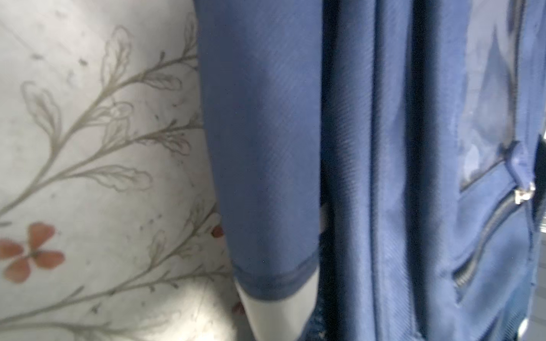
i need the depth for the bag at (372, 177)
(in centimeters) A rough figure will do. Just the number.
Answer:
8
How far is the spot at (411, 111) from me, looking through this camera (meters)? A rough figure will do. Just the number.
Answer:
0.08
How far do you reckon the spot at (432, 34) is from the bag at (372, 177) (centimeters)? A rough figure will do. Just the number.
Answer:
4
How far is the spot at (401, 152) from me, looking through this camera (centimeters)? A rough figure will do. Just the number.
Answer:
8
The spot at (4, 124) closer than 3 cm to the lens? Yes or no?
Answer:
no
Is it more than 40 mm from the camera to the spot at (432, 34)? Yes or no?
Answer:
yes
